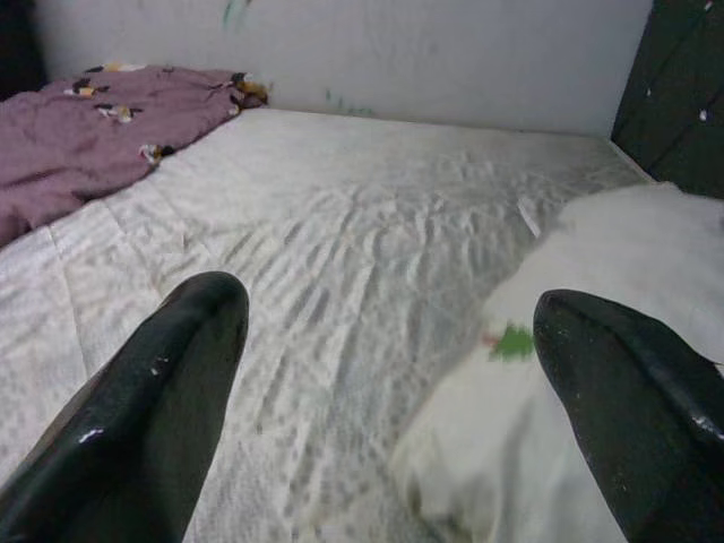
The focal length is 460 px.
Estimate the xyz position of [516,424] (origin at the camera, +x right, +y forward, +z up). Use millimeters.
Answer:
(90, 274, -92)

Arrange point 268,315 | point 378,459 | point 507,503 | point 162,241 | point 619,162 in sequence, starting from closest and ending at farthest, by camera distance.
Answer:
point 507,503
point 378,459
point 268,315
point 162,241
point 619,162

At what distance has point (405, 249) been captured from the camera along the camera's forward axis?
0.70 metres

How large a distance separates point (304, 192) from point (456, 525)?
0.68m

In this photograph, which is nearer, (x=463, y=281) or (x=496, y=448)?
(x=496, y=448)

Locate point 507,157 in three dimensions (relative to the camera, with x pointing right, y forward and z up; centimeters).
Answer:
(34.1, 110.8, 27.1)

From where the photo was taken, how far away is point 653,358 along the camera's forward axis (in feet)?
0.22

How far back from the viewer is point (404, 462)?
318mm

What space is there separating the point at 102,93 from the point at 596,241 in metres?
1.37

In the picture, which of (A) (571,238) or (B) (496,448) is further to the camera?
(A) (571,238)

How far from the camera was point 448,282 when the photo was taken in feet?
2.08

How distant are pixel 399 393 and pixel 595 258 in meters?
0.22

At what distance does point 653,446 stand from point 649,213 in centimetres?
47.1

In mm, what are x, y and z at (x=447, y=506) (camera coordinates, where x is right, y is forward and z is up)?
(50, 283, -145)

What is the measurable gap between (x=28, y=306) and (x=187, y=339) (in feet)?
1.95

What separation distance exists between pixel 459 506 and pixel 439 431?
46mm

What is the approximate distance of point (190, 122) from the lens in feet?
3.82

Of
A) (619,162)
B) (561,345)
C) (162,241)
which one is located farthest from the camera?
(619,162)

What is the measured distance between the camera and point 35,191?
2.514 feet

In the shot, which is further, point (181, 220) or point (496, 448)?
point (181, 220)

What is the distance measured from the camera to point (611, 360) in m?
0.08

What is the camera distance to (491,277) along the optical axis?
65.1 centimetres

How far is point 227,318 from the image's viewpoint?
90 millimetres
